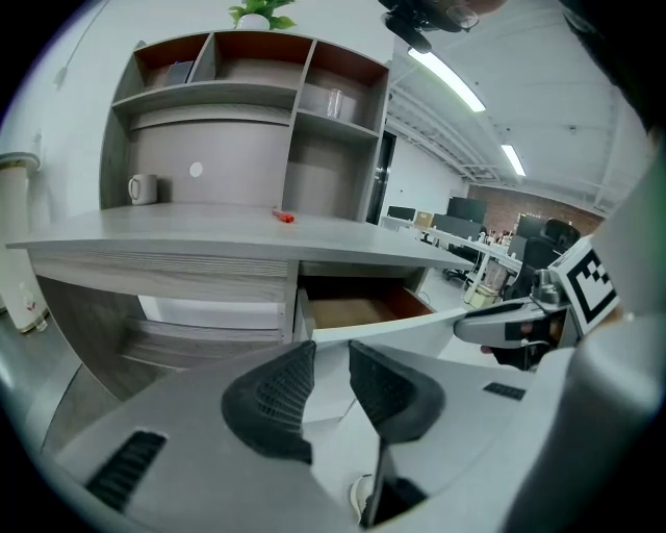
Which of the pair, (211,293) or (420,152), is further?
(420,152)

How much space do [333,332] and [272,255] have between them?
0.07 meters

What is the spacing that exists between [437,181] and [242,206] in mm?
4816

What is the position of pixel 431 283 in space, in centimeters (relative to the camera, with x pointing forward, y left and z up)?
(216.9, -150.2, -26.2)

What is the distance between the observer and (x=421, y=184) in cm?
339.4

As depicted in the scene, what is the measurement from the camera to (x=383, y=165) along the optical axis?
3.06 metres

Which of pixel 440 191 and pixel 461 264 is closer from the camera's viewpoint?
pixel 461 264

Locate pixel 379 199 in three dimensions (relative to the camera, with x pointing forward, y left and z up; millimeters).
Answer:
(3388, -1064, 1563)

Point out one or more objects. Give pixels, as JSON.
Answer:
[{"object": "mug", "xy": [143, 188]}]

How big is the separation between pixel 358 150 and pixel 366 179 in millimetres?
134

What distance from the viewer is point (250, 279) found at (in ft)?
0.51

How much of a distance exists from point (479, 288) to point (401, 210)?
6.448ft

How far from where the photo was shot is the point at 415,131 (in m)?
2.49

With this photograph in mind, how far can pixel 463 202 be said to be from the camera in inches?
70.48

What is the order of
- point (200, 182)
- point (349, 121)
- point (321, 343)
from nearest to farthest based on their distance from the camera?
point (321, 343)
point (200, 182)
point (349, 121)

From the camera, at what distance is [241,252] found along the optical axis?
10.3 cm

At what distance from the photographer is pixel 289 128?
30.6cm

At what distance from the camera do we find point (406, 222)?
8.874ft
